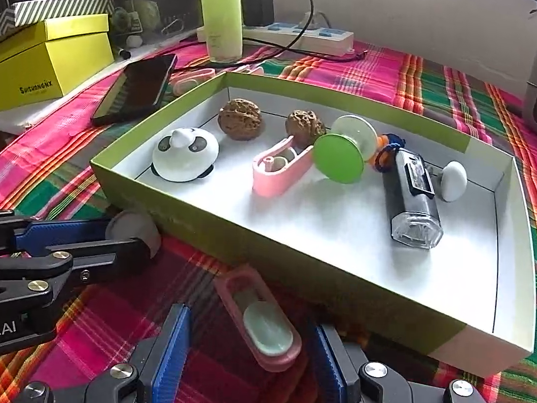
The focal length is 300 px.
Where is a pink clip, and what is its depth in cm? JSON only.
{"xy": [270, 164], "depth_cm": 17.7}
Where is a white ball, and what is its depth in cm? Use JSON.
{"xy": [453, 175], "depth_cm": 15.1}
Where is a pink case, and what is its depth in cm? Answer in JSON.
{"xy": [242, 278], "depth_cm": 12.3}
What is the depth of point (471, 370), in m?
0.097
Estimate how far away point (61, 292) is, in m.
0.089
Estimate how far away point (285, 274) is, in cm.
12.6
